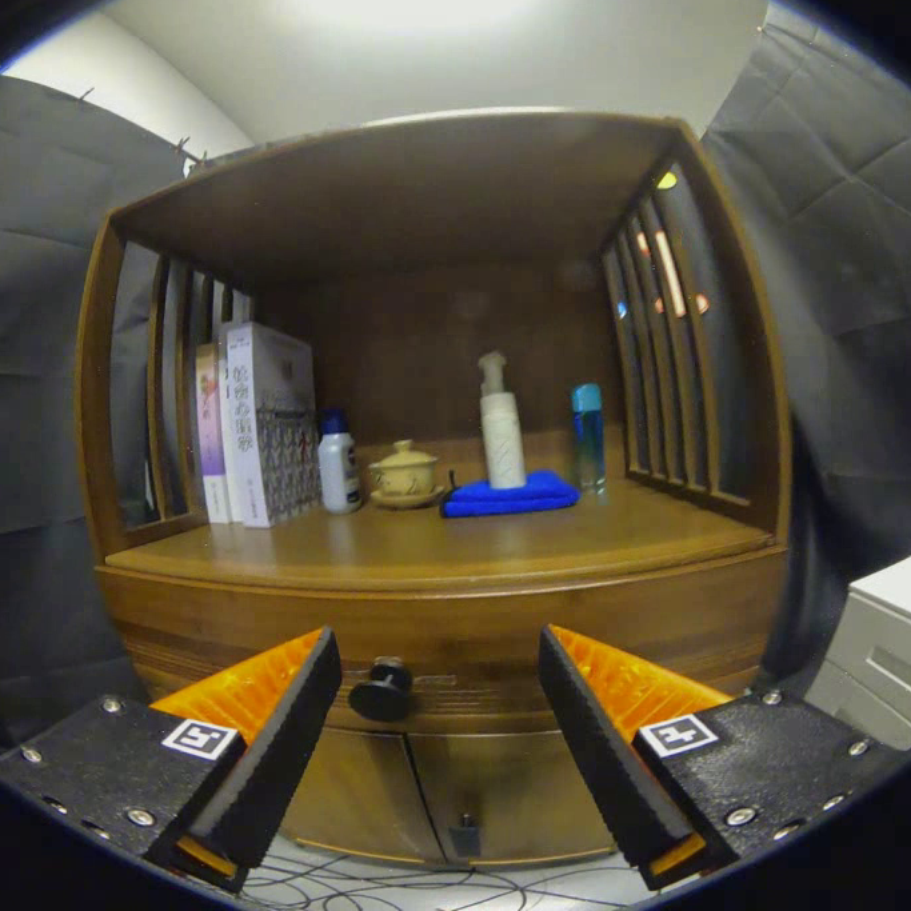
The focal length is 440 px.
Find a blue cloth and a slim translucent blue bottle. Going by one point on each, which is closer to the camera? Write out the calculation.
Blue cloth: at (547, 492), depth: about 43.1 cm
Slim translucent blue bottle: at (588, 399), depth: about 48.7 cm
Comparison: 43.1 < 48.7
Closer: blue cloth
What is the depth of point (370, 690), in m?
0.226
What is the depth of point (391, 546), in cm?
34.8
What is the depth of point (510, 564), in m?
0.278
